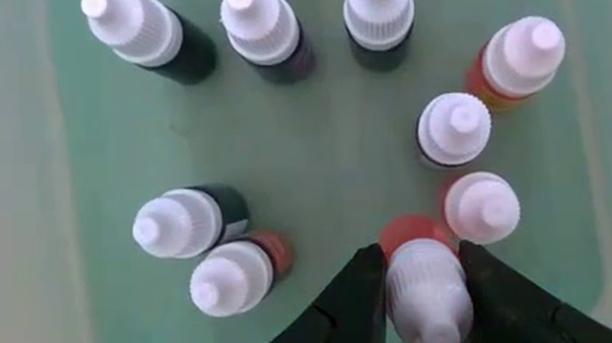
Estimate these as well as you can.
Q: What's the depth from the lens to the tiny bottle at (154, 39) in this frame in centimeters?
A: 12 cm.
